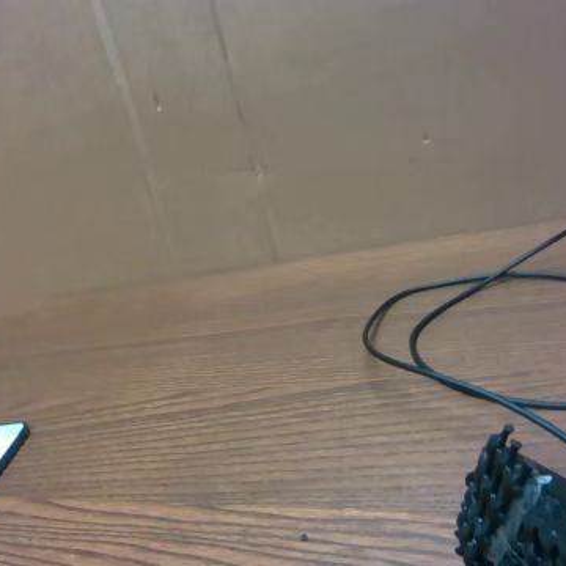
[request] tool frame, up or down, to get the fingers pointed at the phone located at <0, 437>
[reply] Down
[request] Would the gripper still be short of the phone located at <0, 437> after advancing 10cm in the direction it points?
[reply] Yes
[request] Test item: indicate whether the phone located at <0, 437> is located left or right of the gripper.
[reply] Left
